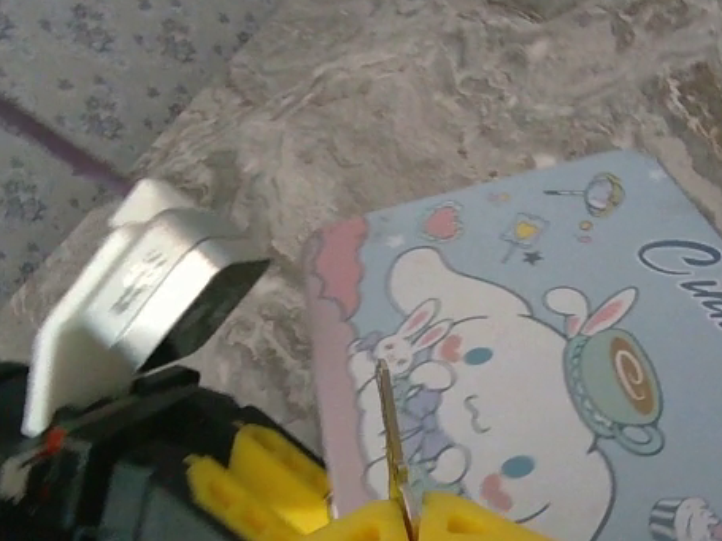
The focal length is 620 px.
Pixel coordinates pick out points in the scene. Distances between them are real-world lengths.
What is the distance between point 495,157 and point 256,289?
172 millimetres

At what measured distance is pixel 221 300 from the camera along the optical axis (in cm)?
17.8

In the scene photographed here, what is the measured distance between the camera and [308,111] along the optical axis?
503mm

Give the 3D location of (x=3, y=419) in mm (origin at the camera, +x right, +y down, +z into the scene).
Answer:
(-108, 45, 192)

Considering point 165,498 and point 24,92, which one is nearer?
point 165,498

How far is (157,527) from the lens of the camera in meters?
0.159

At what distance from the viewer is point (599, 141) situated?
0.321 m

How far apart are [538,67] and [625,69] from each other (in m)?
0.058

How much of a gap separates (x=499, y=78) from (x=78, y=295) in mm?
310

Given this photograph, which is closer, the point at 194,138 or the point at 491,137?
the point at 491,137

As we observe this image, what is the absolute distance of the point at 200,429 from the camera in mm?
205

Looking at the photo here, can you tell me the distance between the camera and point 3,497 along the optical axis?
16.2cm

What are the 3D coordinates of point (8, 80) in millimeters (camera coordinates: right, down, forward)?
(-324, -176, 601)

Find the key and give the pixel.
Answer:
[391, 433]

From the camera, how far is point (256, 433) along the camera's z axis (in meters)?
0.213

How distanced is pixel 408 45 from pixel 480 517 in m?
0.450

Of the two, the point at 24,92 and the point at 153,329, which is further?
the point at 24,92

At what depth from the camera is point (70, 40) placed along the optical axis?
2.042 ft
